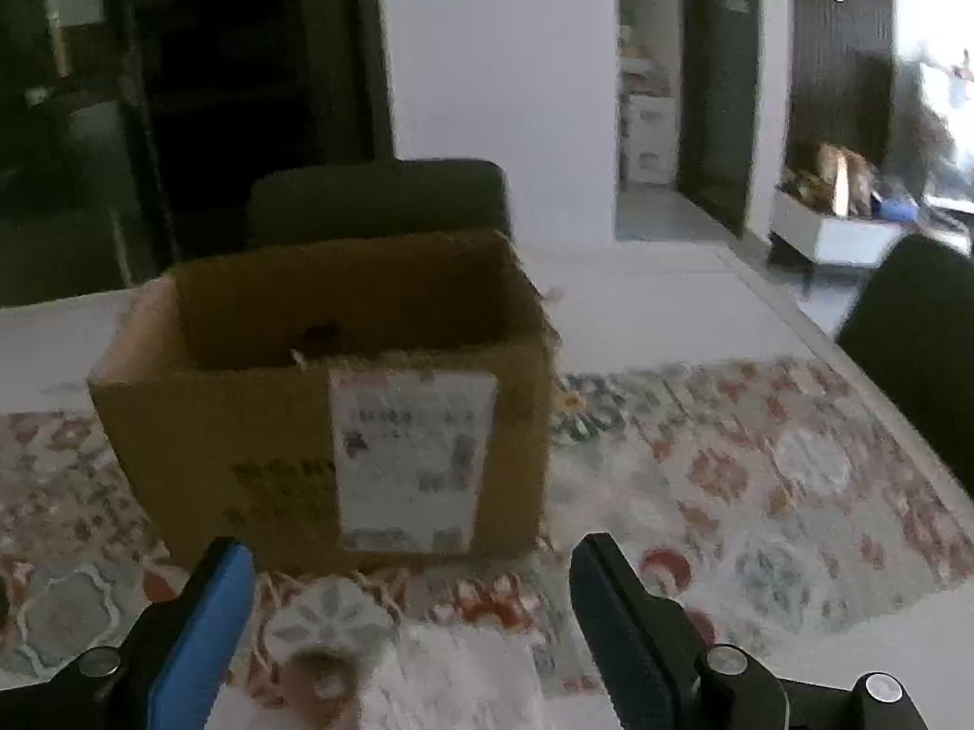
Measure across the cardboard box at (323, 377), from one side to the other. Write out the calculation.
Physical size ≈ 21.0 cm
Edge pixels: (311, 244), (341, 570)
Size in the image = sqrt((341 - 311)^2 + (570 - 244)^2) = 327 px
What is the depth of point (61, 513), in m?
0.404
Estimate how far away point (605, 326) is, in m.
0.566
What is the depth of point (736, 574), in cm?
31.2
